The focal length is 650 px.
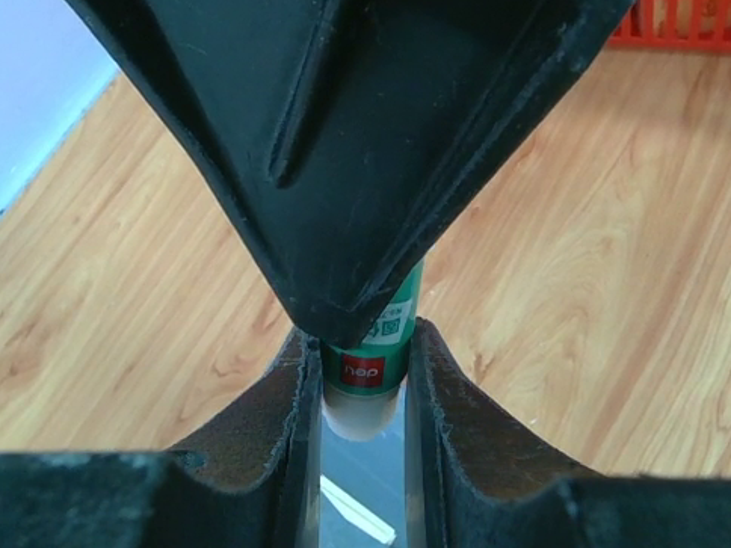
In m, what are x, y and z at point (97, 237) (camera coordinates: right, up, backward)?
(-0.236, 0.032, -0.576)

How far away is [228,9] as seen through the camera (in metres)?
0.08

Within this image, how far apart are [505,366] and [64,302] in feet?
1.24

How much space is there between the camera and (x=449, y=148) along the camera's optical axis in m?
0.08

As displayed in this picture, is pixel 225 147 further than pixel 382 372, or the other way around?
pixel 382 372

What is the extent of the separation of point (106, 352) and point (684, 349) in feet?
1.34

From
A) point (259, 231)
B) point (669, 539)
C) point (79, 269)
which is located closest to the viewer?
point (669, 539)

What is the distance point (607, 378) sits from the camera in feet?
1.20

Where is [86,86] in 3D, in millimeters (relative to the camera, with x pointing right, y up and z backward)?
(-297, 199, -690)

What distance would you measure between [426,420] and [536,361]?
30.5cm

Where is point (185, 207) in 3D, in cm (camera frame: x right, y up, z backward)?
(-15.3, 5.7, -55.3)

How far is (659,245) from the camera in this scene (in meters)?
0.39

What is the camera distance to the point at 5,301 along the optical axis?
1.916ft

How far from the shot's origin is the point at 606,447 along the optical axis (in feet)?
1.15

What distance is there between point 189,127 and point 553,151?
1.292 feet

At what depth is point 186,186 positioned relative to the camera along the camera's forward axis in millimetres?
564

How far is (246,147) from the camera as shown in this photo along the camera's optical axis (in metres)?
0.09

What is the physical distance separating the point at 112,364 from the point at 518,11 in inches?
19.43

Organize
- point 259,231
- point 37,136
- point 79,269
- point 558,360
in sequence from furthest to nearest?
1. point 37,136
2. point 79,269
3. point 558,360
4. point 259,231

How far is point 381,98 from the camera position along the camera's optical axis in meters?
0.08

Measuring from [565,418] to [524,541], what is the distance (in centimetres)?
34.2

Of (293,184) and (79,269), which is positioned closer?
(293,184)

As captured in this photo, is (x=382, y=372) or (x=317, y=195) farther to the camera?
(x=382, y=372)
